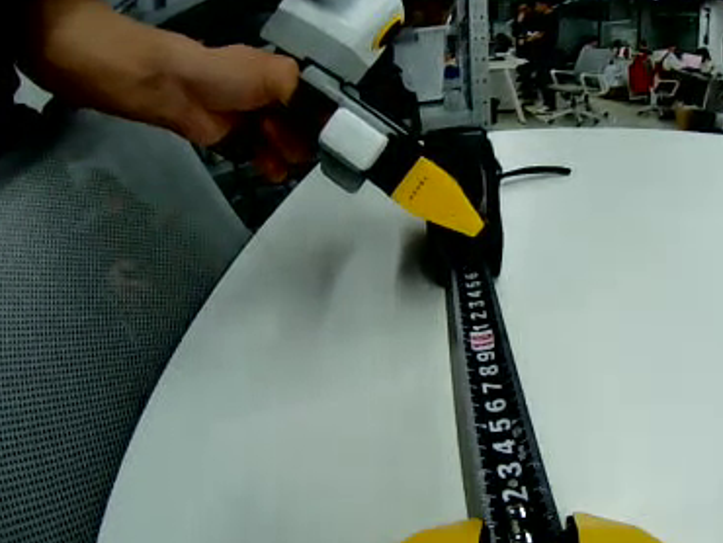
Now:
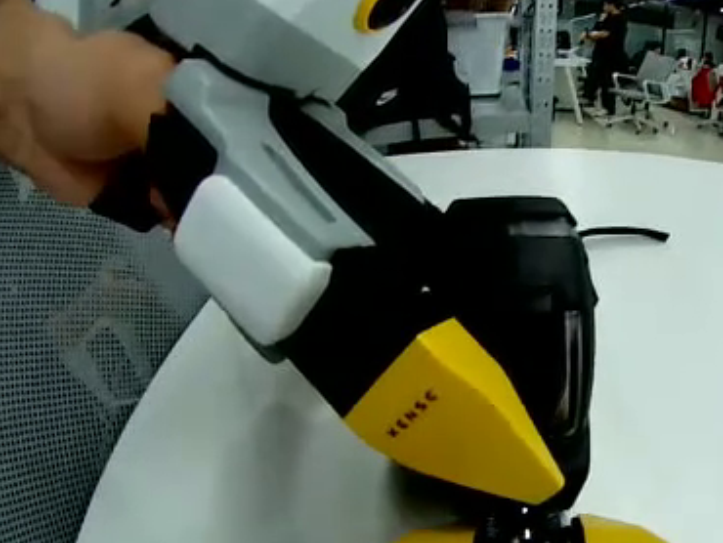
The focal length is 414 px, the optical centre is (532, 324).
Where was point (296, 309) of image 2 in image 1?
[374, 154]
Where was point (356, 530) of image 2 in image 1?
[378, 309]
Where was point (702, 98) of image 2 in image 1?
[640, 85]
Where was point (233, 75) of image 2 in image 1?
[326, 71]
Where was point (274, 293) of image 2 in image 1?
[366, 148]
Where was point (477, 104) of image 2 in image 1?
[425, 109]
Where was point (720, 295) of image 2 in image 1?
[604, 198]
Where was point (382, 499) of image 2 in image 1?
[392, 295]
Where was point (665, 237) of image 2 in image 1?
[568, 172]
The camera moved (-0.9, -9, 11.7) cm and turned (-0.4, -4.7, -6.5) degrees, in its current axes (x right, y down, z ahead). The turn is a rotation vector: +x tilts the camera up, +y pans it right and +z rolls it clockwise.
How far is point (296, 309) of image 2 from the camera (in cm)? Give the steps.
In image 1: (374, 154)
Lens distortion: too large to triangulate
Estimated depth ≈ 6.4 cm
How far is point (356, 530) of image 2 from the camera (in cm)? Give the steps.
In image 1: (378, 309)
Lens distortion: too large to triangulate
Estimated depth ≈ 12.1 cm
